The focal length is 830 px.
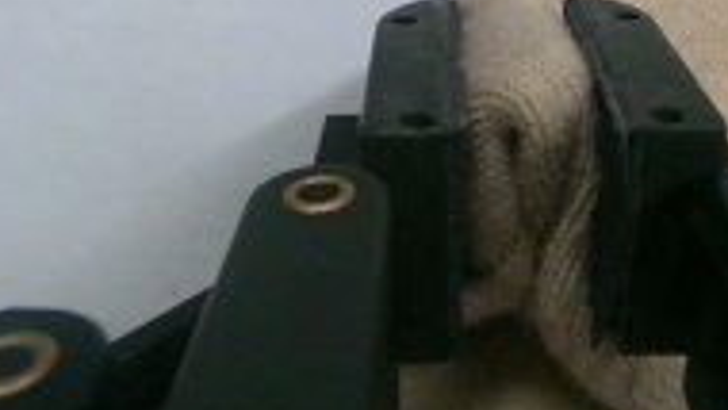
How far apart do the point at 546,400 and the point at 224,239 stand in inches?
1.85

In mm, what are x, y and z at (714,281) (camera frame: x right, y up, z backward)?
(34, -7, -78)

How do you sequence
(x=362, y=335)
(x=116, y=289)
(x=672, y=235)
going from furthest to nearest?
(x=116, y=289)
(x=672, y=235)
(x=362, y=335)

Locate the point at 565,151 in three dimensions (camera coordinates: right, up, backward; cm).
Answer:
(2.3, 0.6, -9.4)

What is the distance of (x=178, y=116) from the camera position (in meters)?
0.12

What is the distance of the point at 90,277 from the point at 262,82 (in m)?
0.04

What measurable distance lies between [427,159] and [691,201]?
2.7 centimetres

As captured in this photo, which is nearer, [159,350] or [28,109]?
[159,350]

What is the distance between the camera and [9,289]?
11.6 cm

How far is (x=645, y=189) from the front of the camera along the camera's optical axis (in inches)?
3.21

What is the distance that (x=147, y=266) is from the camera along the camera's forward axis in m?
0.12

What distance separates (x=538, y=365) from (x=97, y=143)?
0.07 meters

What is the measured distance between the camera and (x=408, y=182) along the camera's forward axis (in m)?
0.08

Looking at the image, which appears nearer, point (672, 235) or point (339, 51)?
point (672, 235)

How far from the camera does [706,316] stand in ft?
0.26

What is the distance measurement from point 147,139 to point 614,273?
6.9cm

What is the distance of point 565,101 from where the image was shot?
0.305 ft

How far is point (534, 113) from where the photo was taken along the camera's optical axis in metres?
0.09

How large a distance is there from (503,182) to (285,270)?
3.7 centimetres

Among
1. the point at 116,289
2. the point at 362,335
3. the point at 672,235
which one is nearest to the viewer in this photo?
the point at 362,335

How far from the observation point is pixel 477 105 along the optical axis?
96 millimetres

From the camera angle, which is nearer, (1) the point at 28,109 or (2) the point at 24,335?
(2) the point at 24,335

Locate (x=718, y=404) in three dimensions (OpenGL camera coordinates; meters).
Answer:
(0.033, -0.019, -0.076)
